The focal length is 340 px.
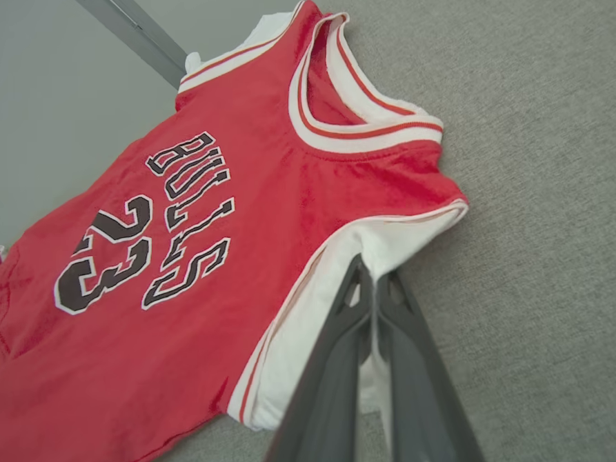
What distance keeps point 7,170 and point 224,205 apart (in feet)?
2.991

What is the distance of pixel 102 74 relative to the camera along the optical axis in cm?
72.8

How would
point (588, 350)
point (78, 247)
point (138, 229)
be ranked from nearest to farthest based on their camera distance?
point (588, 350), point (138, 229), point (78, 247)

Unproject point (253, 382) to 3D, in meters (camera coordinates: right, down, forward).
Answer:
(-0.024, 0.068, 0.156)

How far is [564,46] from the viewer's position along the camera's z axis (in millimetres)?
162

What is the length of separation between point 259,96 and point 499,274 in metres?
0.231

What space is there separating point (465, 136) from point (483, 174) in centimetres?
2.6

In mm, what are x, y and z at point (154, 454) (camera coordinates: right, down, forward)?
(-82, 119, 191)

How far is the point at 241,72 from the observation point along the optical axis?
32.2 centimetres

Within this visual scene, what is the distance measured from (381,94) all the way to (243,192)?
0.372 feet

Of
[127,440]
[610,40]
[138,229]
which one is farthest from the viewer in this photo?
[138,229]

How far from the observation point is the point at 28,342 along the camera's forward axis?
0.292 meters

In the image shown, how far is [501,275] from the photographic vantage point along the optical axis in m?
0.136

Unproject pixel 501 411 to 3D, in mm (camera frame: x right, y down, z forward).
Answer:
(75, 71, 121)

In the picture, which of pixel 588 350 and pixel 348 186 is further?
pixel 348 186

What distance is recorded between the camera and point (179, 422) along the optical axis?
0.188 metres

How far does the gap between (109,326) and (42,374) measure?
5.6cm

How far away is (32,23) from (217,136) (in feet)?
2.001

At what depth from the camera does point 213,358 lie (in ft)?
0.626

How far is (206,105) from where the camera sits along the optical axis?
32.9cm

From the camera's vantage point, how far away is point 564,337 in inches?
4.58

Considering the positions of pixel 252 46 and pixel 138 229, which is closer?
pixel 138 229

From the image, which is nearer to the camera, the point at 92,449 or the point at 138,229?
the point at 92,449
